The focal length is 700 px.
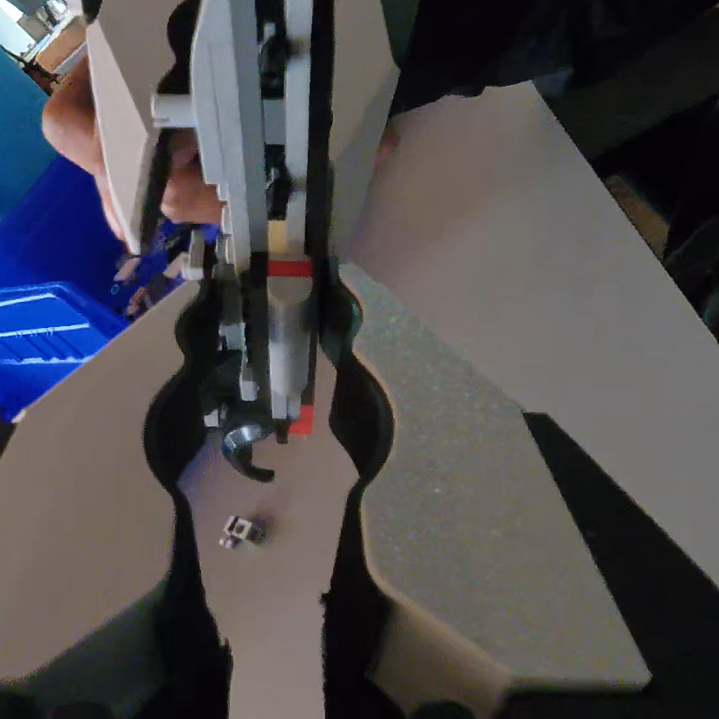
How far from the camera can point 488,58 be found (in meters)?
0.32

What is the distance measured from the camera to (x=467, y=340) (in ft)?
1.04

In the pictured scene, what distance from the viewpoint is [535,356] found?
289 millimetres

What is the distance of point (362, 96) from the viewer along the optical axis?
6.82 inches

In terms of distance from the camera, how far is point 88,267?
63.2cm

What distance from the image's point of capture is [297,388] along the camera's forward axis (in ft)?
0.44
